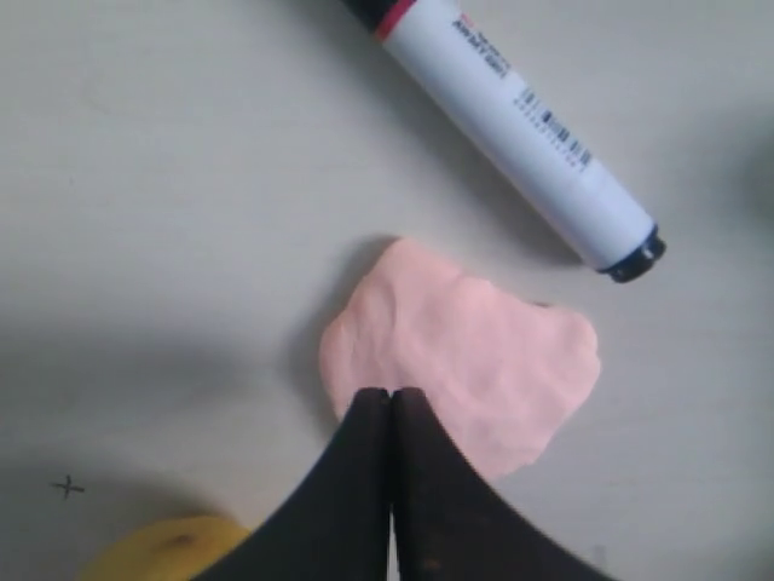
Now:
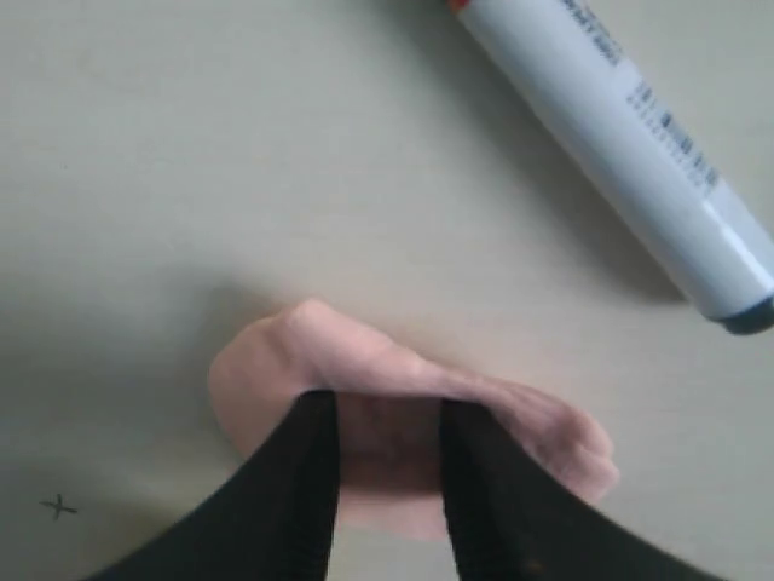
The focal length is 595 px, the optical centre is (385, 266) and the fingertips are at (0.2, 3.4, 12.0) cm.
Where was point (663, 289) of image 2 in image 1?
[566, 253]
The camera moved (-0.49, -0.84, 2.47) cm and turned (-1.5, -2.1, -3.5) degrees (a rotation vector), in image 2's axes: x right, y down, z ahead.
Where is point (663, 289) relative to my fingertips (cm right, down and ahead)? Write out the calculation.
Same point in image 1: (566, 253)
Lens distortion: small
Without the rotation = (566, 253) rotated by (1.5, 2.1, 3.5) degrees = (591, 249)
Disparity in x = 591 - 663 = -72 px
Pixels from centre = 591 - 385 = 206 px
Depth = (focal length · move right - pixels from centre · move ahead) / disparity = (595 · (-0.49) - 206 · 2.47) / (-72) = (-291.55 - 508.82) / (-72) = -800.37 / (-72) = 11.1 cm
Right of the camera = (x - centre x) · depth / focal length = (663 - 385) · 11.1 / 595 = 5.2 cm
Down from the camera = (y - centre y) · depth / focal length = (289 - 266) · 11.1 / 595 = 0.4 cm
From the fingertips = (right, down, depth) - fingertips = (5.2, 0.4, 11.1) - (0.2, 3.4, 12.0) = (5.0, -3.0, -0.9) cm
Would closing now pinch that exact spot? no
